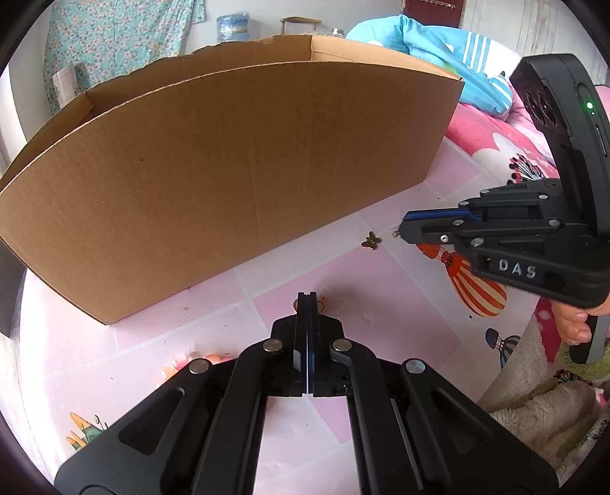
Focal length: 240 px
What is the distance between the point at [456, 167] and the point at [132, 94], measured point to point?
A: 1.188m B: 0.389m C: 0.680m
B
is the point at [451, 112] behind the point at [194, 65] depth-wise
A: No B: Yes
A
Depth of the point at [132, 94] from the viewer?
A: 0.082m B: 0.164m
B
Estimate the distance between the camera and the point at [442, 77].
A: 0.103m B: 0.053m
A
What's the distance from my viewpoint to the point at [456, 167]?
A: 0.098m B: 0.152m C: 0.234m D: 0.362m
C
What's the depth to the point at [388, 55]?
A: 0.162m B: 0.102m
A
